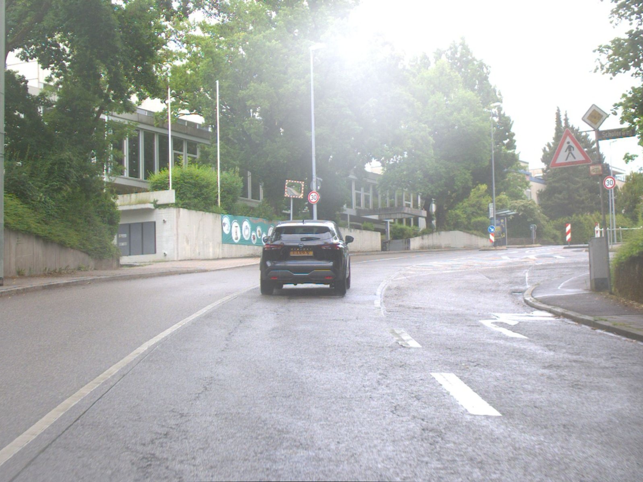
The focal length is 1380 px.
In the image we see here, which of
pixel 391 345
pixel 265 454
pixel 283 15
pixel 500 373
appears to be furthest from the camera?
pixel 283 15

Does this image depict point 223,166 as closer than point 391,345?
No

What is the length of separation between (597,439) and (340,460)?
2.06 metres

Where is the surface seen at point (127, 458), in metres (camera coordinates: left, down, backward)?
(1.26, 1.41, -8.95)

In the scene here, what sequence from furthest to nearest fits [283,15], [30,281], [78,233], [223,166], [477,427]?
[283,15], [223,166], [78,233], [30,281], [477,427]

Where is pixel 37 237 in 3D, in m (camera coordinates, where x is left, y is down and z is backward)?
(7.76, -0.10, -37.50)

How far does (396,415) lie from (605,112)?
16872mm

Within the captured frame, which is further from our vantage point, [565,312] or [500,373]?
[565,312]

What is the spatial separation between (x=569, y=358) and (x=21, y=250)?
22.7 metres

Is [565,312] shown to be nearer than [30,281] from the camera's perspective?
Yes

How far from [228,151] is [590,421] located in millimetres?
61998

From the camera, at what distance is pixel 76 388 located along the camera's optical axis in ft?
41.3

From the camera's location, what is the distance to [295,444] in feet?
31.2

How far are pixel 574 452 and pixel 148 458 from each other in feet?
9.35

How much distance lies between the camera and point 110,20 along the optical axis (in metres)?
40.0

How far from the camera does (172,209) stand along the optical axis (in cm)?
6392

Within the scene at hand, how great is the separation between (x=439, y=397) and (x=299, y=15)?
212 ft

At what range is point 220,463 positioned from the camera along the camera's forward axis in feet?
28.7

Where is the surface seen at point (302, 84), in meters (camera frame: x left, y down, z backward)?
(1.01, -8.03, -71.05)

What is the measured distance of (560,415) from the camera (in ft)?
36.6

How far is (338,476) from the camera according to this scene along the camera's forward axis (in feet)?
27.5

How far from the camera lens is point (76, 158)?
41614 millimetres

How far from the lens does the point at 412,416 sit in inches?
435
